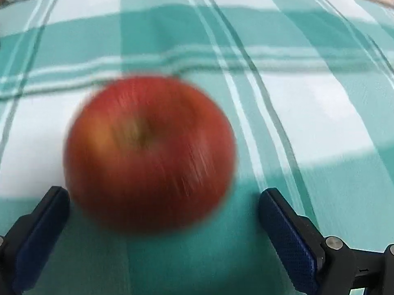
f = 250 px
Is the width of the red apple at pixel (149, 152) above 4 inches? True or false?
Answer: False
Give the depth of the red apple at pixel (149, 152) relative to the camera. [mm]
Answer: 76 millimetres or so.
